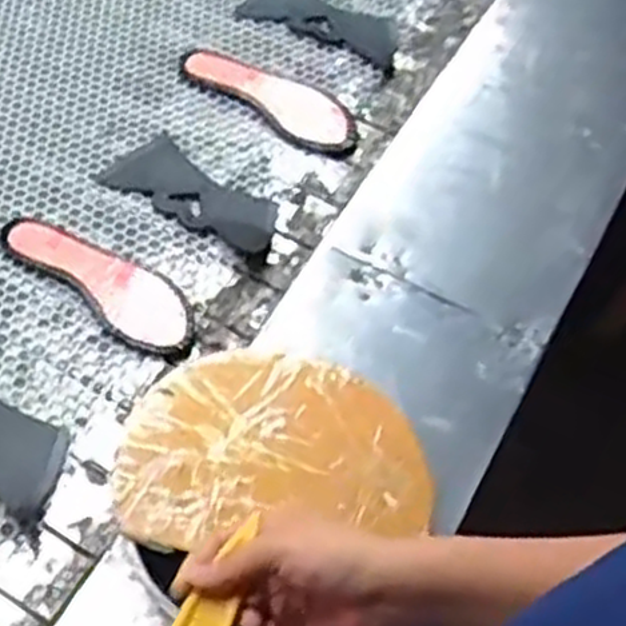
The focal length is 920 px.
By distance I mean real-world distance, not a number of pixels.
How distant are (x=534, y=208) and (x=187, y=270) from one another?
362 millimetres

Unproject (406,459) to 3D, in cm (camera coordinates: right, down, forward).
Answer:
(6.9, 11.3, 72.8)

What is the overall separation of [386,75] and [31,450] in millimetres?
614

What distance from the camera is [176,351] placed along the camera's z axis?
2.877 feet

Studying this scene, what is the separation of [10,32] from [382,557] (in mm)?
883

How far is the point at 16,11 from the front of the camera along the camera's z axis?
1.129m

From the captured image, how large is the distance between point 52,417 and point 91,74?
18.35 inches

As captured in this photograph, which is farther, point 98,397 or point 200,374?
point 98,397

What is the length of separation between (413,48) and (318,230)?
1.002 feet

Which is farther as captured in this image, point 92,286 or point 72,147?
point 72,147

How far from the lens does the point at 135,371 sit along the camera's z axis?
2.823 ft

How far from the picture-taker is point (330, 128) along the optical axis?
1.053 m

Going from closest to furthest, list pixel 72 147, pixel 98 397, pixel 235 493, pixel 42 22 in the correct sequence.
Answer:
pixel 235 493, pixel 98 397, pixel 72 147, pixel 42 22

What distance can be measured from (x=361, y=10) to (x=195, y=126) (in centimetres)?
28.6

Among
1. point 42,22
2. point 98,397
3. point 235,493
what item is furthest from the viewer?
point 42,22

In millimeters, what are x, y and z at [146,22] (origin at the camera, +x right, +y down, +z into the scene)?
(-212, -370, 1140)

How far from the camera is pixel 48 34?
1.118 metres

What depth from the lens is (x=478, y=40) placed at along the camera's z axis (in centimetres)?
112.4

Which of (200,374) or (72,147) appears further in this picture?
(72,147)

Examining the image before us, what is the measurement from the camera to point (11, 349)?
860mm

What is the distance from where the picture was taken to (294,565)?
499 mm

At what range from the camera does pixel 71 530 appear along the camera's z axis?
0.778 meters

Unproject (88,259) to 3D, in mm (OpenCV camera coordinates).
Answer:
(-230, -55, 920)
